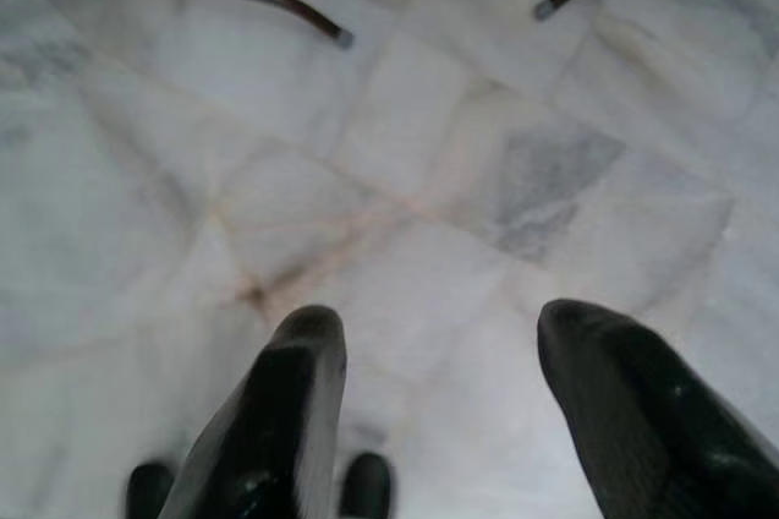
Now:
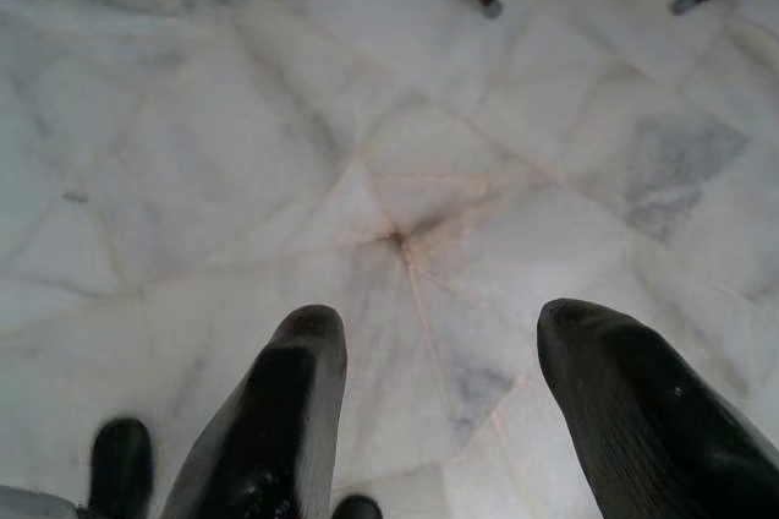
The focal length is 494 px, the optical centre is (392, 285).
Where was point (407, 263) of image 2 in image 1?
[269, 321]
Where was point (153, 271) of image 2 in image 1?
[6, 361]
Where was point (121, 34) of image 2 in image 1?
out of view
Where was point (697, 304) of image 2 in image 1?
hidden
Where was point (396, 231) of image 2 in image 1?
[256, 288]
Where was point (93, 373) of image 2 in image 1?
out of view
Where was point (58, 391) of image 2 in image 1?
out of view
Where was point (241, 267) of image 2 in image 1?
[97, 346]
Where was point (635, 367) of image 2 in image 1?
on the gripper
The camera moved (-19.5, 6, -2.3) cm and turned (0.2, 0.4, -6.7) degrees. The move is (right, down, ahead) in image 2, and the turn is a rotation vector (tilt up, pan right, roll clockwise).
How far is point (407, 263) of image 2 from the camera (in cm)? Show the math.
Match in image 1: (269, 321)
Lens distortion: small
With the camera's turn undone = (269, 321) rotated by (-0.2, -0.4, 6.7) degrees = (262, 308)
Shift in x = 262 - 407 = -145 px
Pixels from centre = 262 - 392 = -130 px
Depth = (focal length × move right - pixels from centre × move ahead) / shift = (494 × (-19.5) - (-130) × (-2.3)) / (-145) = (-9633 - 299) / (-145) = -9932 / (-145) = 68.5 cm
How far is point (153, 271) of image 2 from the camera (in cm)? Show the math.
Match in image 1: (6, 361)
Lens distortion: small
With the camera's turn undone = (6, 361) rotated by (-0.2, -0.4, 6.7) degrees = (-6, 317)
Shift in x = -6 - 153 = -159 px
Pixels from centre = -6 - 392 = -398 px
Depth = (focal length × move right - pixels from centre × move ahead) / shift = (494 × (-19.5) - (-398) × (-2.3)) / (-159) = (-9633 - 915.4) / (-159) = -10548.4 / (-159) = 66.3 cm
